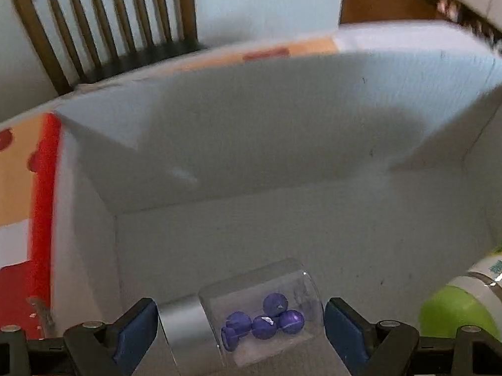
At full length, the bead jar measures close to 6.3 cm.
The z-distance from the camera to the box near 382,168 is 25.6 cm.
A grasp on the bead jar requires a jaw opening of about 3.7 cm.
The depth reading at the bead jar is 14.0 cm.
